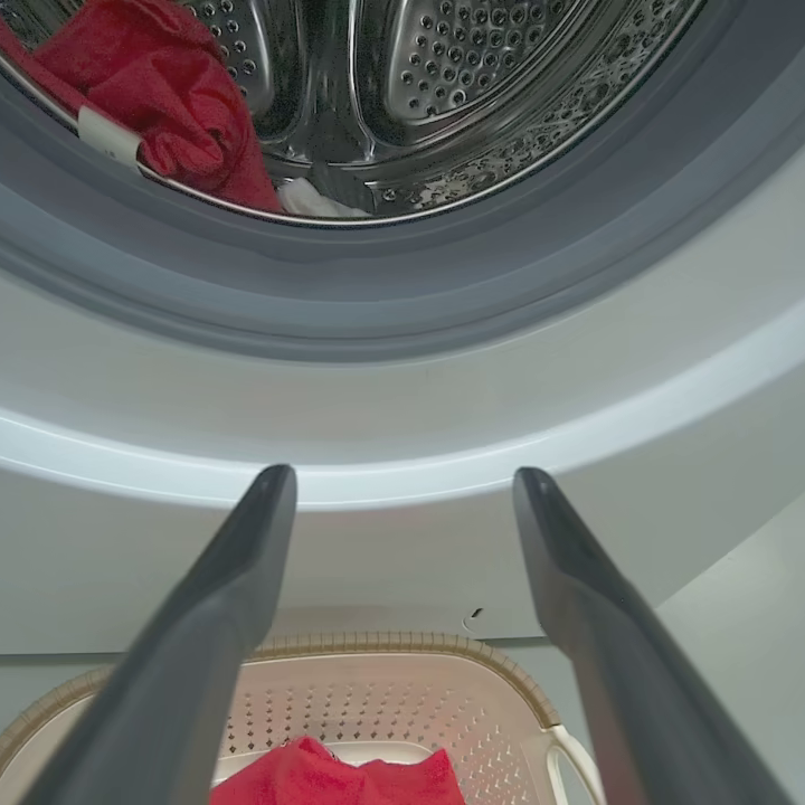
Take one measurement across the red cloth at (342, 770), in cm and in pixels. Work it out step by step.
Actual size ≈ 13.8 cm
Edge pixels: (243, 770), (452, 770)
Apparent size = 452 − 243 = 209 px
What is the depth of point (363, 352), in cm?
20.7
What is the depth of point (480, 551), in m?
0.30
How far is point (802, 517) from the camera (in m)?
0.66
